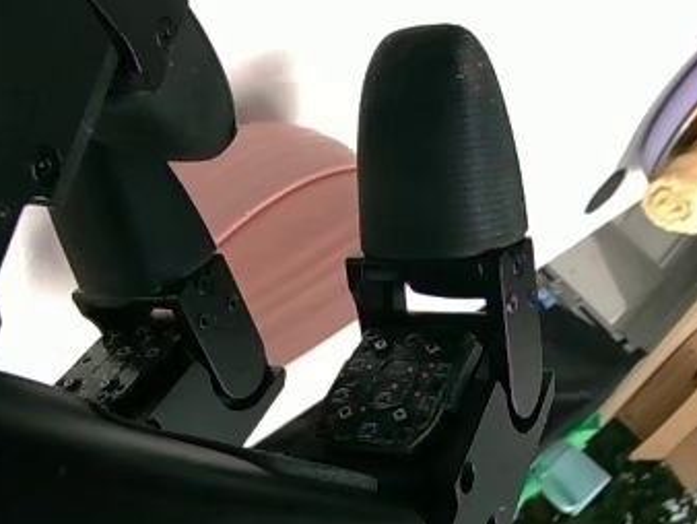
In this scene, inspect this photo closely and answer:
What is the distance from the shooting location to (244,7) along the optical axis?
30.5 cm

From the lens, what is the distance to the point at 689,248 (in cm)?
192.9

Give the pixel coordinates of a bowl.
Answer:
(273, 221)

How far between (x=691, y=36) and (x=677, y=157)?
109mm

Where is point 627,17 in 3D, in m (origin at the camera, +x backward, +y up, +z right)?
(-0.544, 0.166, 0.190)

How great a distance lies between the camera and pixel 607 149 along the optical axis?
71.3cm

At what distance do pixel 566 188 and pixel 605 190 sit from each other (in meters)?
0.103

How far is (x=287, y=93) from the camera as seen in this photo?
1.184ft

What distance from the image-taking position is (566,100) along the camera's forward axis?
0.572 m

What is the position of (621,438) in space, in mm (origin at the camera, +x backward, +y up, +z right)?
(-2276, -515, 798)

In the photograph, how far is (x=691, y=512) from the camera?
402.0cm

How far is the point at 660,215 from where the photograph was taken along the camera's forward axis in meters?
0.707

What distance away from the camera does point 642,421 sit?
7.243 feet
